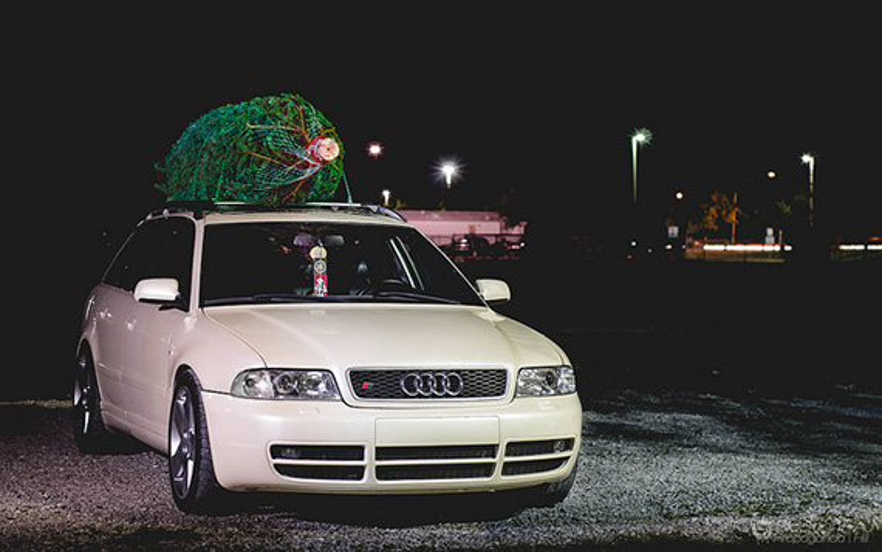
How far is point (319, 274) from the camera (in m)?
7.68
